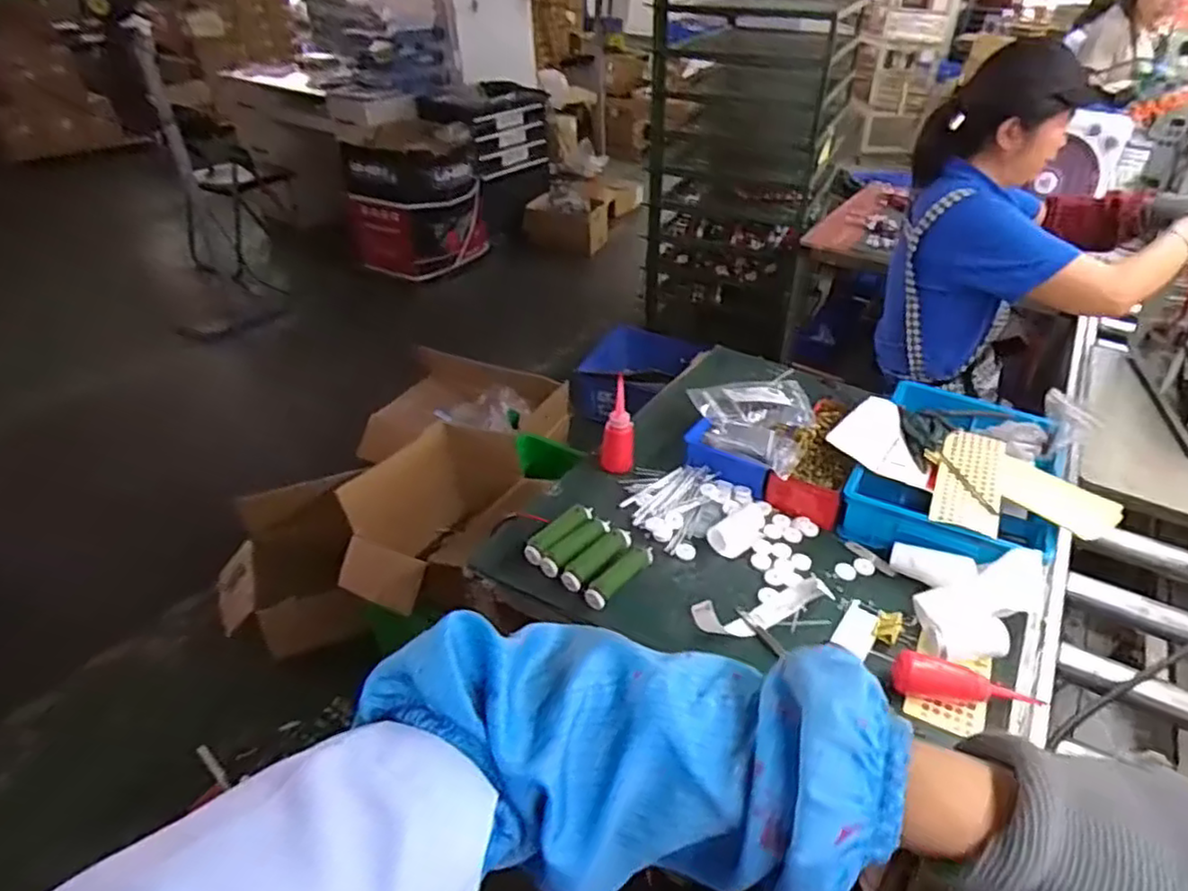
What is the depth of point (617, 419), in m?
1.020
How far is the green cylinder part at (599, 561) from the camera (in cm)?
89.7
